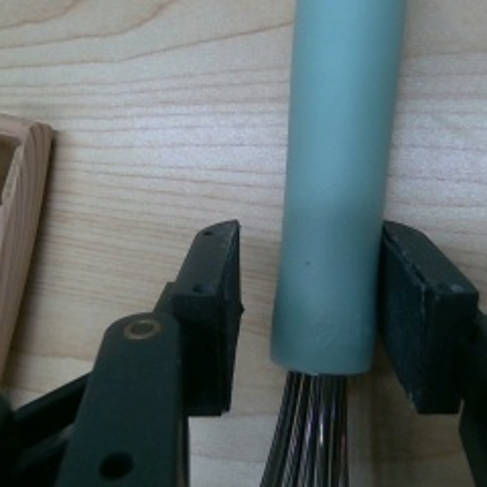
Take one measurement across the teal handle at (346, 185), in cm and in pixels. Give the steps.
Real size ≈ 1.9 cm
Edges: (288, 181), (385, 189)
Size in the image = √((385 - 288)² + (189 - 181)²) = 97 px
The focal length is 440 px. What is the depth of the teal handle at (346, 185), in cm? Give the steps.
Depth = focal length × real size / size in the image = 440 × 1.9 / 97 = 8.6 cm
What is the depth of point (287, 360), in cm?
8.7
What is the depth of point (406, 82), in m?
0.109
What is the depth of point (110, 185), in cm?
13.2
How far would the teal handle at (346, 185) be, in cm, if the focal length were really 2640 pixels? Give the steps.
Depth = focal length × real size / size in the image = 2640 × 1.9 / 97 = 51.7 cm
